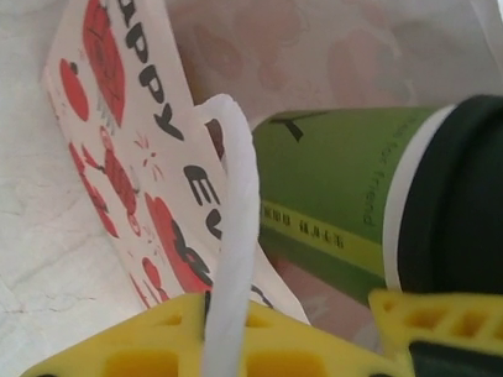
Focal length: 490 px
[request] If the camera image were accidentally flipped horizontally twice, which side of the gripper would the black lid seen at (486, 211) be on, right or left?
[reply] right
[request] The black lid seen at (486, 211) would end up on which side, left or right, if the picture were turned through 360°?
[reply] right
